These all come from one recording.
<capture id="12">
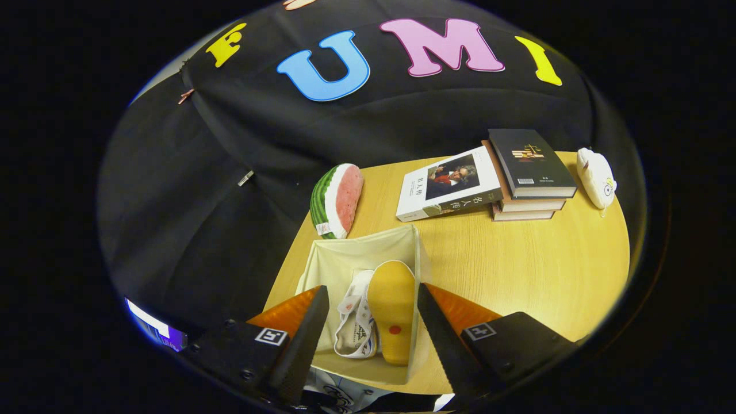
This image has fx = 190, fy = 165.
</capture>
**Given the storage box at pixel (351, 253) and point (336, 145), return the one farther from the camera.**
point (336, 145)

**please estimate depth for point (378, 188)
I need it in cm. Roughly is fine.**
63

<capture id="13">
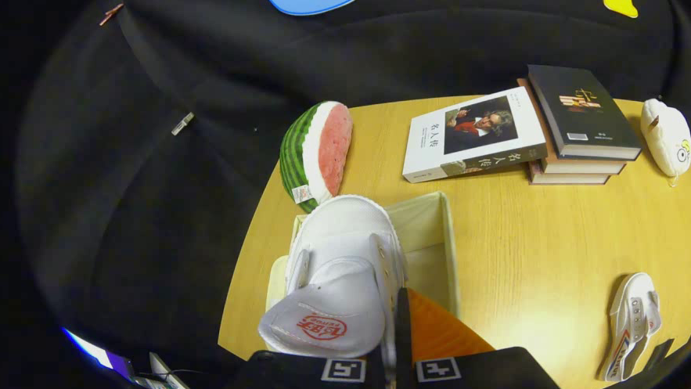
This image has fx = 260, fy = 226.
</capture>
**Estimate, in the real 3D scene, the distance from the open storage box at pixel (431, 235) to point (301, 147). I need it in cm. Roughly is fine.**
33

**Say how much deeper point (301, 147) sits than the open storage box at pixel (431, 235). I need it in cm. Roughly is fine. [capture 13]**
17

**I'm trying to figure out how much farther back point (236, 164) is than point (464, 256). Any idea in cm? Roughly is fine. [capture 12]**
41

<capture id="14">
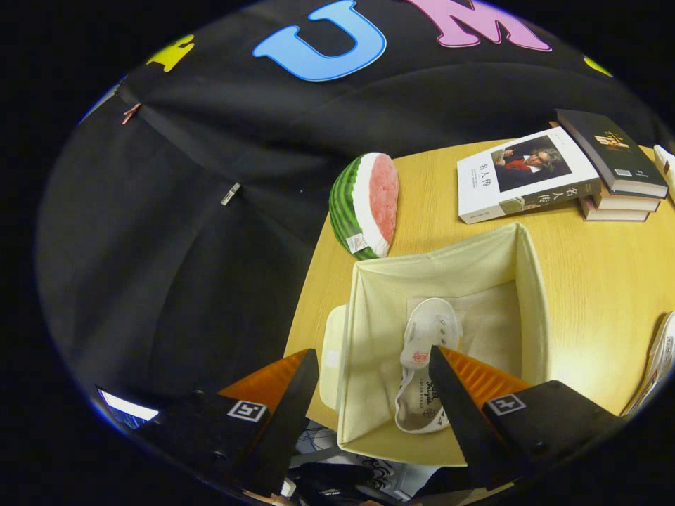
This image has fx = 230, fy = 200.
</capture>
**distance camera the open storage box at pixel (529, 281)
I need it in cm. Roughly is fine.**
16

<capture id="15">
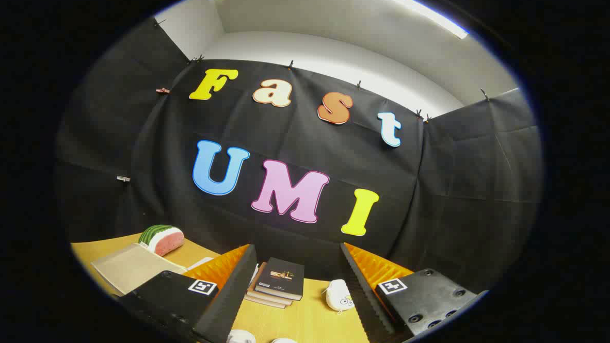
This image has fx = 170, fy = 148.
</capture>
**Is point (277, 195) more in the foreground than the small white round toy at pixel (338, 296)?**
No

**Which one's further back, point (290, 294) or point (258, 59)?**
point (258, 59)

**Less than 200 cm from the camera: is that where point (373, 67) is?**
Yes

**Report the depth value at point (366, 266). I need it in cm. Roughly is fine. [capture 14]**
26

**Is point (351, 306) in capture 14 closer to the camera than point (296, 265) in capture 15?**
Yes

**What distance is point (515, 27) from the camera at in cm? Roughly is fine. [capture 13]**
40

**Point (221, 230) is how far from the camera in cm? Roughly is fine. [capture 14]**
83

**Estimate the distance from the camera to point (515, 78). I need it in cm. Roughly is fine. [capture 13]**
53

